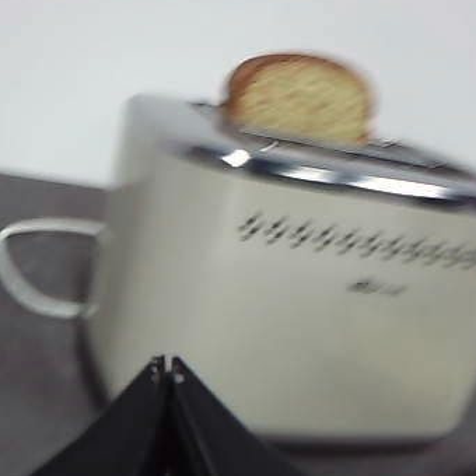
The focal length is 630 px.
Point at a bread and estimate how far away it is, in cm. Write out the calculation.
Location: (290, 94)
Edge pixels: (227, 84), (371, 109)
Span in pixels = sqrt((371 - 227)^2 + (109 - 84)^2) = 146 px
Real span ≈ 9.7 cm
Depth = focal length * real span / span in pixels = 630 * 9.7 / 146 = 41.9 cm
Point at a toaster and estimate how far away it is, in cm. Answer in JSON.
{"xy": [338, 284], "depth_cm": 33.2}
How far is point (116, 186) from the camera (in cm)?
38.3
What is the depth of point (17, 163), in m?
0.80
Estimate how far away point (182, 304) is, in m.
0.33
